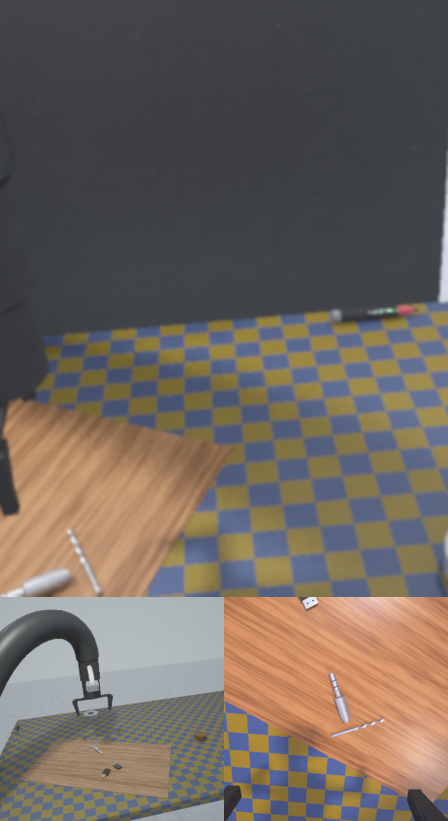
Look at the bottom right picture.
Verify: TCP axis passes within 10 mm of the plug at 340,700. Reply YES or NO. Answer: NO.
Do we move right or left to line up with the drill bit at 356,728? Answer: Right.
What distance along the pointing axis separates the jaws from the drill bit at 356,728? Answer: About 137 mm.
